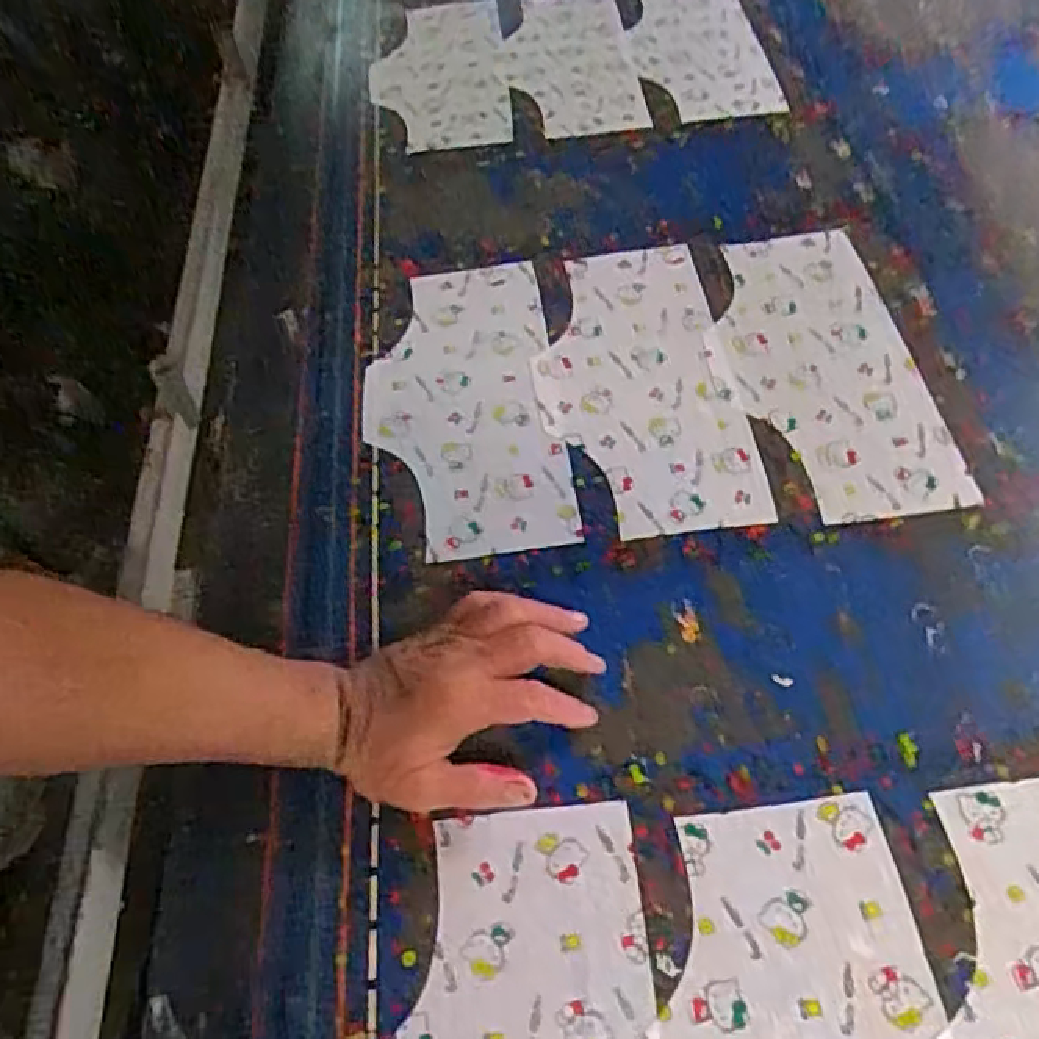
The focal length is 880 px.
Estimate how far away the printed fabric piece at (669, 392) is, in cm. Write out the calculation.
Edge pixels: (592, 257), (684, 533)
True span ≈ 23.2 cm
Span in the image = √((684 − 592)² + (533 − 257)²) = 291 px
Depth = focal length × true span ÷ span in the image = 880 × 23.2 ÷ 291 = 70.2 cm
